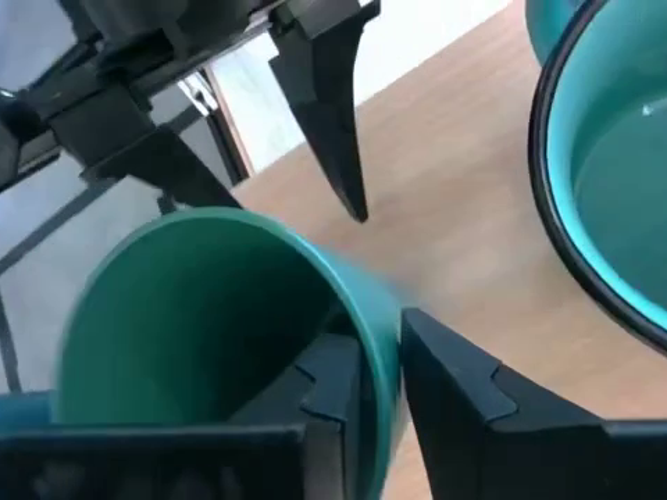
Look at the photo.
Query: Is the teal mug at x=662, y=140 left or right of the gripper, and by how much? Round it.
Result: Right by 11 centimetres
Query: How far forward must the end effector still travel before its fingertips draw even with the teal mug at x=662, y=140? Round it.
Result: 8 centimetres
